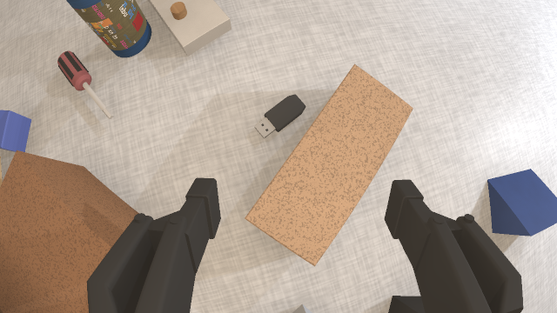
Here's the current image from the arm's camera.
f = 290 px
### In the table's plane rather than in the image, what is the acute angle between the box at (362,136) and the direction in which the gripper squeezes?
~55 degrees

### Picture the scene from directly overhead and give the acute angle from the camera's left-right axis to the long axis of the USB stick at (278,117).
~40 degrees

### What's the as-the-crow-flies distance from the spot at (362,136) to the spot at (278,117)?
~7.1 centimeters

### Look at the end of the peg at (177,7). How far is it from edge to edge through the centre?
~1.3 centimeters

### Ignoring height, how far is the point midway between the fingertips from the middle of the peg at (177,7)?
~18.5 centimeters

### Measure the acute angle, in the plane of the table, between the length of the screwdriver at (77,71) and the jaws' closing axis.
~41 degrees

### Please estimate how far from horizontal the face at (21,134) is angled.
~90 degrees

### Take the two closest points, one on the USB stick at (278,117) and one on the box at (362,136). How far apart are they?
~1.2 centimeters

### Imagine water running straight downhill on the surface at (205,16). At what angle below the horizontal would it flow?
~0 degrees

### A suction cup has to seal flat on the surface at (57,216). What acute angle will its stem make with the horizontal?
~90 degrees

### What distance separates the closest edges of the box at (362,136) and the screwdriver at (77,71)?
~14.0 centimeters

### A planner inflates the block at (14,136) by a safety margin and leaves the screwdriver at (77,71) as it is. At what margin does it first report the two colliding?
~6.0 centimeters

